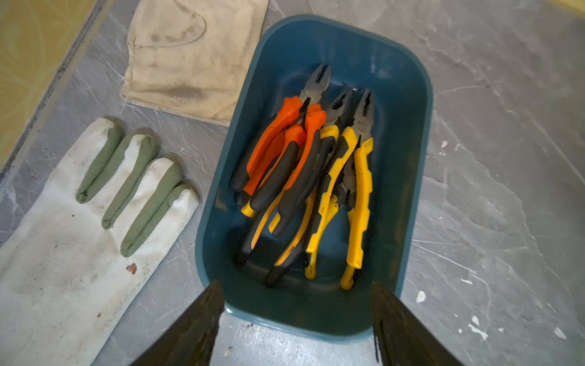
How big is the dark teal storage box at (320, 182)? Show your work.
Actual span: about 24.1 cm
Edges: (280, 329), (363, 31)
Span in the image = sqrt((363 - 280)^2 + (329 - 31)^2) = 309 px
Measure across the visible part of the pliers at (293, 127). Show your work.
Actual span: about 15.3 cm
Edges: (241, 203), (330, 76)
Span in the image = sqrt((330 - 241)^2 + (203 - 76)^2) = 155 px
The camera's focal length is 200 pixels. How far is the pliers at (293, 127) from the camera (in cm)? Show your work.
Distance from the camera = focal length * actual span / span in the image = 200 * 15.3 / 155 = 19.7 cm
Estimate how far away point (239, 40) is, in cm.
24.1
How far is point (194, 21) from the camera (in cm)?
23.6
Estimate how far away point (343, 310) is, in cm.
18.1
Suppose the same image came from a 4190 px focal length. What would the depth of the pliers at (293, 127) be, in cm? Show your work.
Distance from the camera = focal length * actual span / span in the image = 4190 * 15.3 / 155 = 413.6 cm
